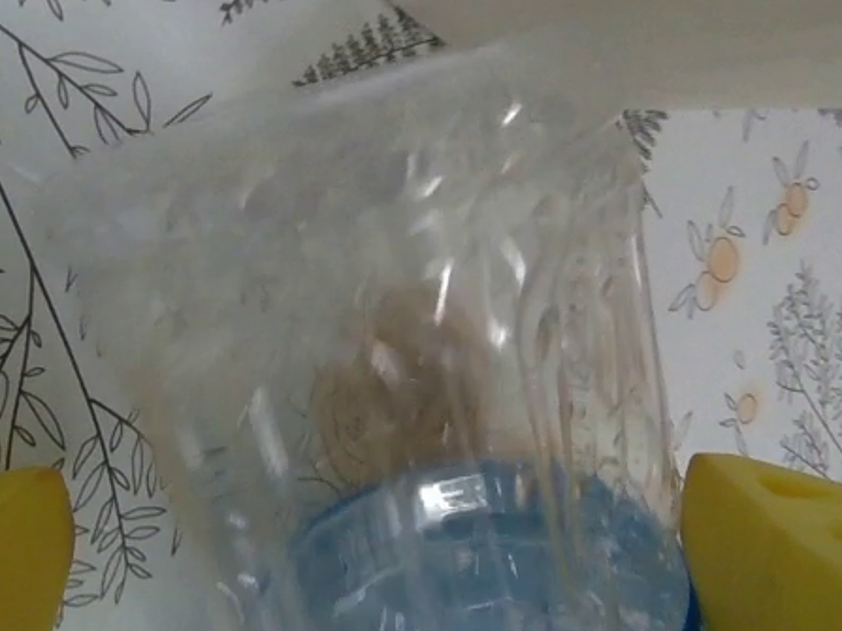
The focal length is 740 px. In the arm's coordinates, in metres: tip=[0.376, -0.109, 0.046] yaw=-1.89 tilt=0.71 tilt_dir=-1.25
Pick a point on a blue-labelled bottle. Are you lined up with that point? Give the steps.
Blue-labelled bottle: at (426, 417)
Going straight down, the gripper lands at: (285, 447)
Offset right in the picture ≈ 0.025 m
Offset up in the picture ≈ 0.001 m
Picture right, in the arm's axes = (cos(yaw), sin(yaw)) = (cos(-1.89), sin(-1.89)) = (-0.314, -0.949)
Picture up, in the arm's axes = (-sin(yaw), cos(yaw)) = (0.949, -0.314)
Move = offset right × picture right + offset up × picture up = 0.025 × (-0.314, -0.949) + 0.001 × (0.949, -0.314) = (-0.007, -0.024) m
New position = tip + move = (0.376, -0.109) + (-0.007, -0.024) = (0.369, -0.133) m
Length of the move = √((-0.007)² + (-0.024)²) = 0.025 m
Lined up (within 0.02 m)? 0.025 ≥ 0.02, so no
